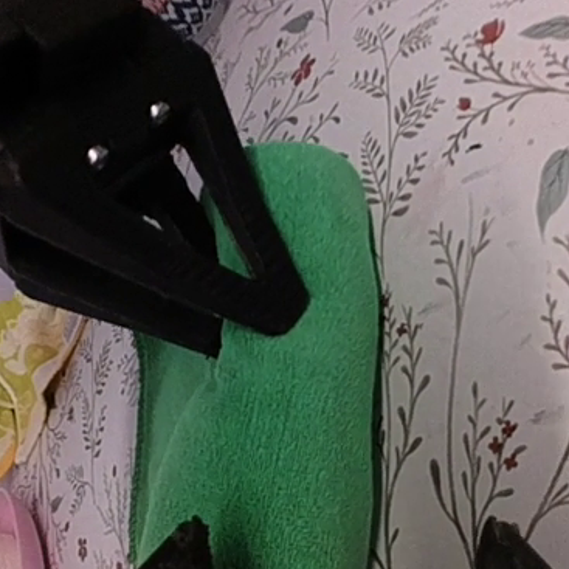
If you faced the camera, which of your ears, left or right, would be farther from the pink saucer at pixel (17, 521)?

Left.

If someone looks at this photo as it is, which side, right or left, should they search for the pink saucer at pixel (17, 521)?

Left.

